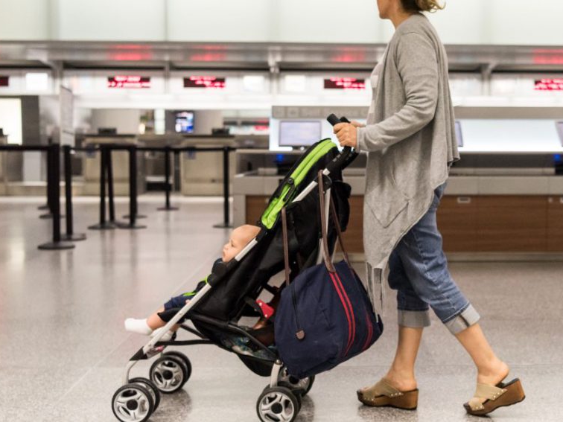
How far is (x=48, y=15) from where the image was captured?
13.5 meters

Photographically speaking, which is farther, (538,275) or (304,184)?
(538,275)

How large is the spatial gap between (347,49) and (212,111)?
4.79 m

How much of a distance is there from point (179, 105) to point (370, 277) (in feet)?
45.9

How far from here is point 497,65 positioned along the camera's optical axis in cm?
1547

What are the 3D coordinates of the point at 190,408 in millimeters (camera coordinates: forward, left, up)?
(2803, 310, -674)

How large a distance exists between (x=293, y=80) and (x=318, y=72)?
52cm

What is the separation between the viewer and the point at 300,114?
23.2 ft

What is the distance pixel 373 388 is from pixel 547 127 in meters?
4.73

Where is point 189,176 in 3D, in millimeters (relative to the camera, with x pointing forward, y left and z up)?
(15712, 1751, 653)

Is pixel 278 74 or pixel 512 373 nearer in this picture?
pixel 512 373

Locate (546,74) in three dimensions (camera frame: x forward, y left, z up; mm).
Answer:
(15615, -5121, 2653)

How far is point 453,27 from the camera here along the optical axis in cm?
1330

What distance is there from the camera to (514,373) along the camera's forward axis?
3.17 metres

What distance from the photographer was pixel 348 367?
10.9 ft

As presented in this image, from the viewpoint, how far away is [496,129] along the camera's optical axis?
687 cm

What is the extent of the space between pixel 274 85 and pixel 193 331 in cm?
1327

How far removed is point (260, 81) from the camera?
52.0 ft

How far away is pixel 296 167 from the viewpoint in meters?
2.70

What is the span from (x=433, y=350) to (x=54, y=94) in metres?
13.9

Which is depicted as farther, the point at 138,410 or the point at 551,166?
the point at 551,166

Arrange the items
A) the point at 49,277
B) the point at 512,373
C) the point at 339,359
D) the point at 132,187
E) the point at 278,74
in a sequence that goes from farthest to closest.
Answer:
the point at 278,74 → the point at 132,187 → the point at 49,277 → the point at 512,373 → the point at 339,359

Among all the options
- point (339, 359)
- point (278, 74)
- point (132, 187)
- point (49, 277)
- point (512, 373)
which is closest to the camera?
point (339, 359)
